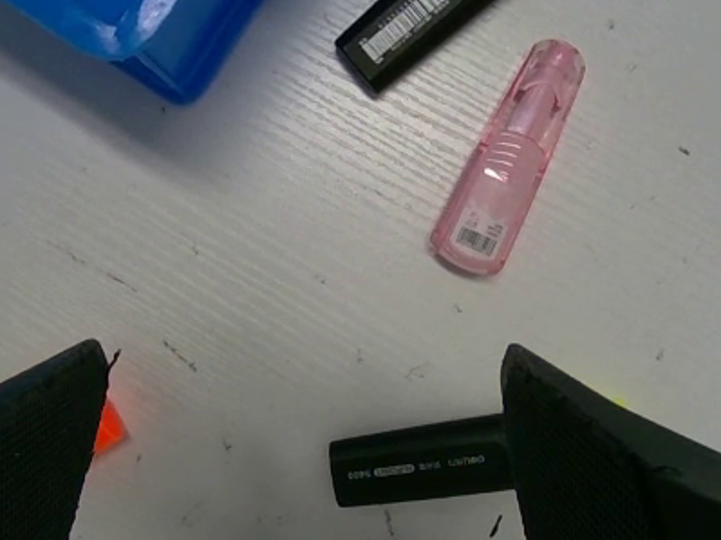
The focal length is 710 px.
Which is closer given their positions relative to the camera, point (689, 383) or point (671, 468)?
point (671, 468)

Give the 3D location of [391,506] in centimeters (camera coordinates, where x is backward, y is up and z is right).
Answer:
(-25.8, -8.7, 1.1)

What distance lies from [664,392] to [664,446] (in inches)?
7.16

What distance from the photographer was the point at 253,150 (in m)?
0.25

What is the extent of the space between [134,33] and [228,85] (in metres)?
0.08

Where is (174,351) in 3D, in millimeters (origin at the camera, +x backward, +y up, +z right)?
(-254, -30, -68)

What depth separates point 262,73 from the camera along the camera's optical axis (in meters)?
0.25

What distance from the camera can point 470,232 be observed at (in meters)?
0.24

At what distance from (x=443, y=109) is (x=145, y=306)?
0.421 ft

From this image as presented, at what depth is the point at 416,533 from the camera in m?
0.26

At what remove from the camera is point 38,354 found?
253 millimetres

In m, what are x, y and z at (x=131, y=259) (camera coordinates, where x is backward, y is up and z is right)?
(-0.253, 0.004, -0.083)

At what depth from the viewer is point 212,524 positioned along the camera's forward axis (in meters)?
0.26

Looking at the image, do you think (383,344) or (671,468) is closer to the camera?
(671,468)

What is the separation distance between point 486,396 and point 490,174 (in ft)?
0.26

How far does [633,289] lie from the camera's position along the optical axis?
25.8cm

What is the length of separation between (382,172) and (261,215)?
0.151 feet

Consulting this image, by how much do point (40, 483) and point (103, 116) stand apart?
0.17m

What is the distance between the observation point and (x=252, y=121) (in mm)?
252

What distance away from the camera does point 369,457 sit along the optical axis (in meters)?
0.24

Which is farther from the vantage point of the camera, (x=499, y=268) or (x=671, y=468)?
(x=499, y=268)
